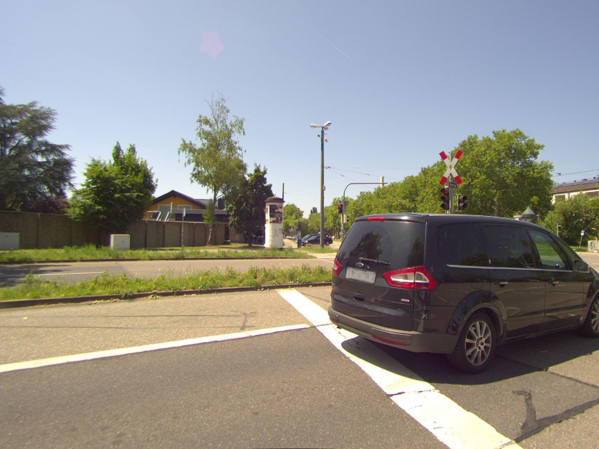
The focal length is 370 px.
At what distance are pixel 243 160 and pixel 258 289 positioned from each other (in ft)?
97.9

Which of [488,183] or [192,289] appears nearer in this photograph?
[192,289]

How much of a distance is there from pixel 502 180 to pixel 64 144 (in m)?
57.8

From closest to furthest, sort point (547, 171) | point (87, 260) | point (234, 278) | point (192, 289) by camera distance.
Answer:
point (192, 289), point (234, 278), point (87, 260), point (547, 171)

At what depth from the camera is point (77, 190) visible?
84.7ft

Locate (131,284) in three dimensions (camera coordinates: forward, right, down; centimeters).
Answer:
(796, -366, 126)

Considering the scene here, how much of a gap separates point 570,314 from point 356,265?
11.5ft

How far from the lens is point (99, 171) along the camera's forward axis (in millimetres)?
25401

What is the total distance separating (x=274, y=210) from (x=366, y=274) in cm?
2615

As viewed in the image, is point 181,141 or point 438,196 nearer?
point 181,141

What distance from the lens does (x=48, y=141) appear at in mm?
46918

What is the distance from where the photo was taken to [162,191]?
54085mm

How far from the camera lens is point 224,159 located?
32.2 m

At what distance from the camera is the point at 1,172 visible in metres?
40.3

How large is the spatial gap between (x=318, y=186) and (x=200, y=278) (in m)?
24.2

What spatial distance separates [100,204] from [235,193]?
12812mm

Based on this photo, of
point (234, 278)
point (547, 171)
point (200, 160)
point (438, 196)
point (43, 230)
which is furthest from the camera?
point (438, 196)

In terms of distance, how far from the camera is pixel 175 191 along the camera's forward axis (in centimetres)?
5426

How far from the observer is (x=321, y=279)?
4.15 meters

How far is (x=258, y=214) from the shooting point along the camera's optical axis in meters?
37.4

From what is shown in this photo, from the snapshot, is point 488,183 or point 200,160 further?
point 488,183

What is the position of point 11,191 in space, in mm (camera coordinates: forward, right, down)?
(40715, -32027, -3529)

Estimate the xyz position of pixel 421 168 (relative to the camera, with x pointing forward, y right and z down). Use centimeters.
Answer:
(7741, 2547, -1126)
